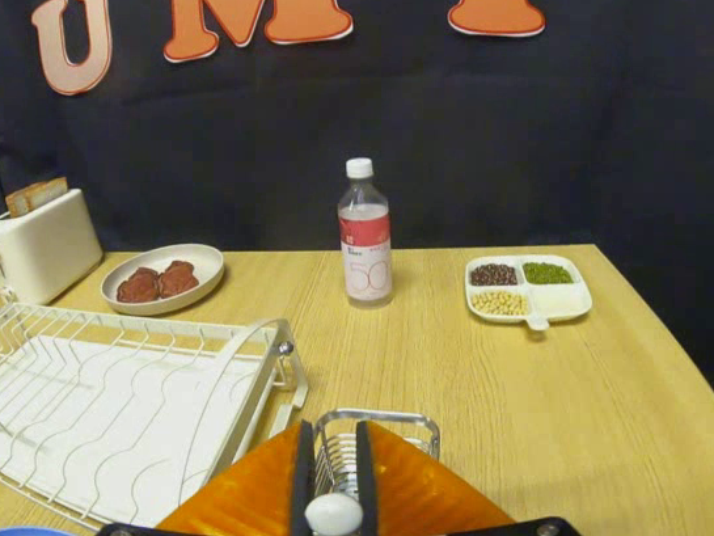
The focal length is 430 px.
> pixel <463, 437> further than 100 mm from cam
yes
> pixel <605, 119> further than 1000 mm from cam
no
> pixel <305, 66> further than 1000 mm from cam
no
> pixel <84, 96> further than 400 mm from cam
yes
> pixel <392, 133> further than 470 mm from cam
yes
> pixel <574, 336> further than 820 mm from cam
no
